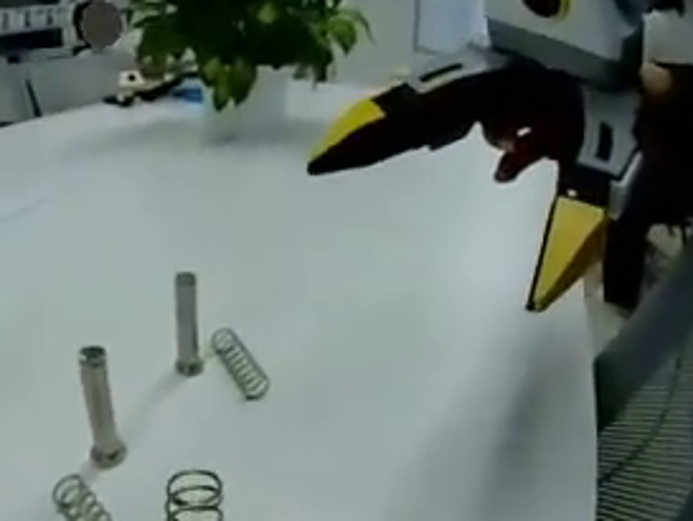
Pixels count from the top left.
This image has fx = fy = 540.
Quick one: depth of the spot at <346, 235>?
A: 85 cm
B: 51 cm
C: 30 cm
Answer: B
Which is closer to the camera if you compare the spot at <24, 212> and the spot at <290, 362>?
A: the spot at <290, 362>
B: the spot at <24, 212>
Answer: A
closer to camera: the spot at <90, 113> or the spot at <341, 148>?
A: the spot at <341, 148>
B: the spot at <90, 113>
Answer: A
Can you tell how far the spot at <369, 230> is from the camera?
A: 53 cm
B: 15 cm
C: 28 cm
D: 8 cm
Answer: A
what depth is the spot at <351, 456> at
A: 24 cm
B: 68 cm
C: 41 cm
D: 115 cm
Answer: A
